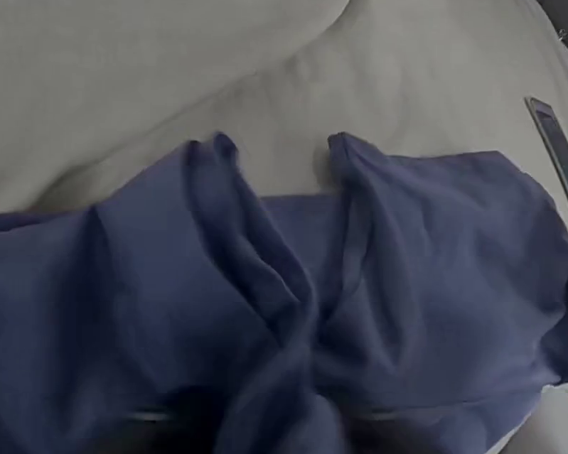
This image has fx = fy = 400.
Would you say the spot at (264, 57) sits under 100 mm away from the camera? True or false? false
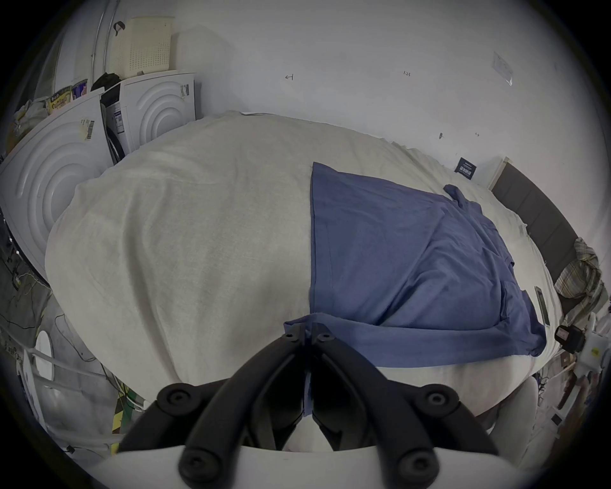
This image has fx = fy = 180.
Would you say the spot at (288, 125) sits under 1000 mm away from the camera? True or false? true
